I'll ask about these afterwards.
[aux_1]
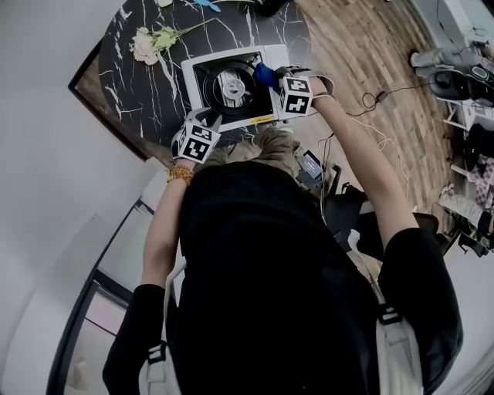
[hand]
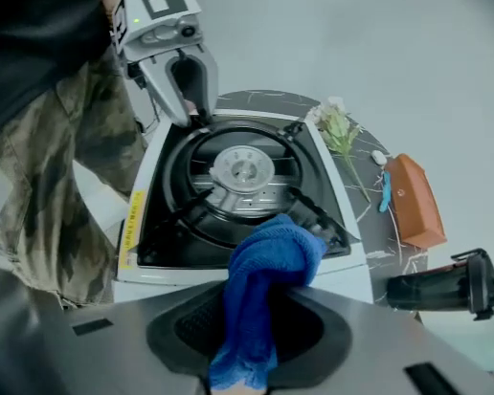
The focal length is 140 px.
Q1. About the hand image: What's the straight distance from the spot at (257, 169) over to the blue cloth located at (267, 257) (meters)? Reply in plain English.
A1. The real-world distance between the spot at (257, 169) and the blue cloth located at (267, 257) is approximately 0.111 meters.

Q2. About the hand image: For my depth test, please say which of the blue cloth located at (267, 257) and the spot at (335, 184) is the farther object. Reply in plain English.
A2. Of the blue cloth located at (267, 257) and the spot at (335, 184), the one with the larger depth is the spot at (335, 184).

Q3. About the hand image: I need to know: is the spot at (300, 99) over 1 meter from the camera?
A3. no

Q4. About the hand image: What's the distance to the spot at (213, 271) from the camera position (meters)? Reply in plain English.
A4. The spot at (213, 271) lies at roughly 0.109 meters from the camera.

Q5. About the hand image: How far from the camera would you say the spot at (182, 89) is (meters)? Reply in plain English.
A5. Looking through the camera, the spot at (182, 89) is about 0.191 meters away.

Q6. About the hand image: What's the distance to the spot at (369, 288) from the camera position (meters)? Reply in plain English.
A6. Looking through the camera, the spot at (369, 288) is about 0.108 meters away.

